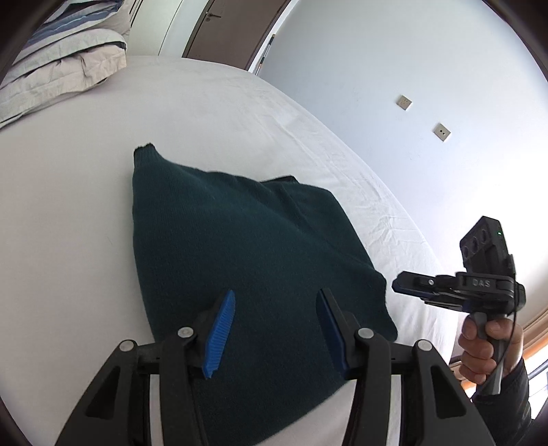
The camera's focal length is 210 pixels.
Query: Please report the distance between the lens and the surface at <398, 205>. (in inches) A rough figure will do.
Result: Roughly 20 inches.
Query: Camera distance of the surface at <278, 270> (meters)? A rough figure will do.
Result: Roughly 0.19 meters.
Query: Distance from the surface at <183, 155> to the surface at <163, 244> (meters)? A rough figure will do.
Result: Roughly 0.17 meters.
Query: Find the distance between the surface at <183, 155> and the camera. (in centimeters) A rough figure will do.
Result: Roughly 26 centimeters.
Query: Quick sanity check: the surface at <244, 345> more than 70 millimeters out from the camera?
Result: Yes.
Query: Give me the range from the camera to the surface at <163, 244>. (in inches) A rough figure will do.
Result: Roughly 6 inches.
